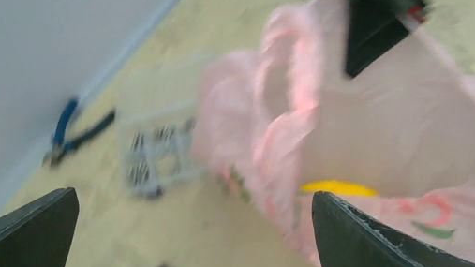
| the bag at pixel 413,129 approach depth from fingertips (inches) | 8.9 |
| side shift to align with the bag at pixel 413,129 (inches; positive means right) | 9.3 |
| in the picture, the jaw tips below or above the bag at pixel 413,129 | below |
